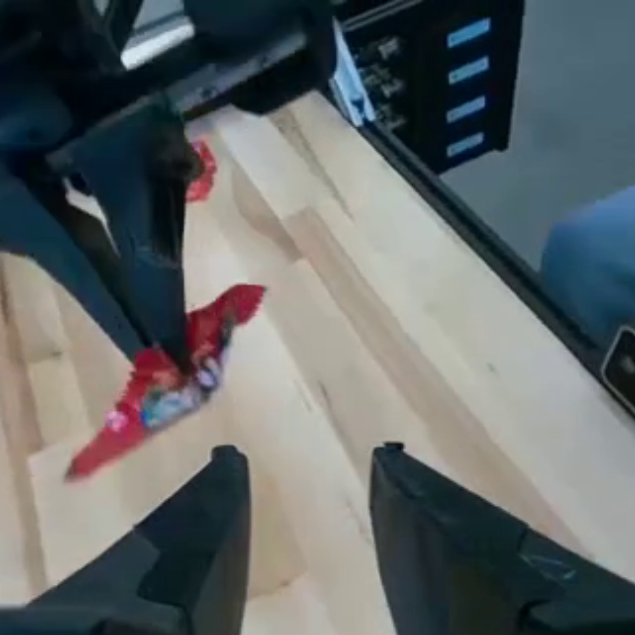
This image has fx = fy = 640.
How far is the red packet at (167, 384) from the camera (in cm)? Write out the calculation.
Actual size ≈ 2.4 cm
Opposite edges: (142, 352), (189, 412)
Size in pixels = √((189 - 142)² + (412 - 352)²) = 76 px
Distance = focal length × actual size / size in pixels = 640 × 2.4 / 76 = 20.2 cm
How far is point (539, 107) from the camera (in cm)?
172.2
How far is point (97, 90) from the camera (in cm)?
19.6
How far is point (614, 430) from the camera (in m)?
0.329
